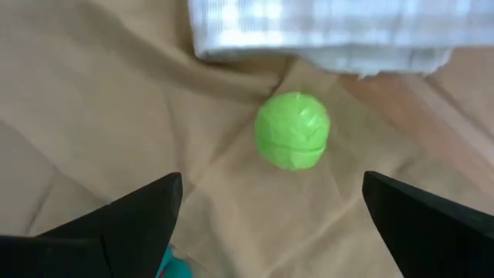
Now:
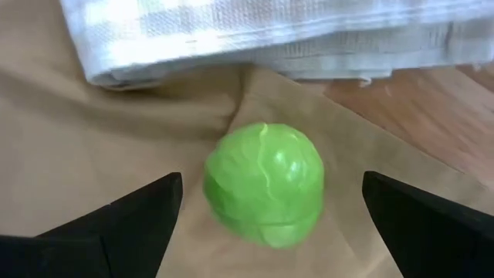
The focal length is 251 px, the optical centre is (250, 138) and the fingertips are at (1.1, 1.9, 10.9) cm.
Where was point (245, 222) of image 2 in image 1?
[281, 145]
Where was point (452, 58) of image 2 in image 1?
[413, 68]
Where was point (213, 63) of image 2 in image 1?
[274, 53]
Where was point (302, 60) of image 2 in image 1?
[326, 58]
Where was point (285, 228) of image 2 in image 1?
[304, 154]
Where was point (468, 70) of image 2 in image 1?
[421, 76]
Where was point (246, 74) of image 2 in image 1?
[290, 62]
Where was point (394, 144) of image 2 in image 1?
[376, 121]
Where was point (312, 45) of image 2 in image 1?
[333, 49]
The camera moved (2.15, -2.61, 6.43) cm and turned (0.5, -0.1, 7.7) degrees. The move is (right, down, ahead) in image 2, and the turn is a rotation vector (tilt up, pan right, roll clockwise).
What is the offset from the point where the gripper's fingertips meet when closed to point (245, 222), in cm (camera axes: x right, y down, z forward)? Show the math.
Match in image 1: (281, 145)
Lens distortion: small
Corrected for the turn = (281, 145) rotated by (-0.5, 0.1, -7.7) degrees = (282, 143)
Shift in y = 143 - 222 = -79 px
Pixels from centre = 143 - 138 = 5 px
Depth = (focal length * move down - pixels from centre * move ahead) / shift = (251 * (-2.61) - 5 * 6.43) / (-79) = (-655.11 - 32.15) / (-79) = -687.26 / (-79) = 8.7 cm
Right of the camera = (x - centre x) * depth / focal length = (245 - 250) * 8.7 / 251 = -0.2 cm
Down from the camera = (y - centre y) * depth / focal length = (222 - 138) * 8.7 / 251 = 2.9 cm
Offset = (right, down, depth) - fingertips = (-0.2, 2.9, 8.7) - (1.1, 1.9, 10.9) = (-1.3, 1.0, -2.2) cm
Is that point where the fingertips would close? yes
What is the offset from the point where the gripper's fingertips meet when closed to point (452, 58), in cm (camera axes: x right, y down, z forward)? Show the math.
Match in image 1: (413, 68)
Lens distortion: small
Corrected for the turn = (413, 68) rotated by (-0.5, 0.1, -7.7) degrees = (402, 49)
Shift in x = 402 - 452 = -50 px
Pixels from centre = 402 - 250 = 152 px
Depth = (focal length * move right - pixels from centre * move ahead) / shift = (251 * 2.15 - 152 * 6.43) / (-50) = (539.65 - 977.36) / (-50) = -437.71 / (-50) = 8.8 cm
Right of the camera = (x - centre x) * depth / focal length = (452 - 250) * 8.8 / 251 = 7.1 cm
Down from the camera = (y - centre y) * depth / focal length = (58 - 138) * 8.8 / 251 = -2.8 cm
Offset = (right, down, depth) - fingertips = (7.1, -2.8, 8.8) - (1.1, 1.9, 10.9) = (6.0, -4.7, -2.1) cm
Is that point where the fingertips would close? no
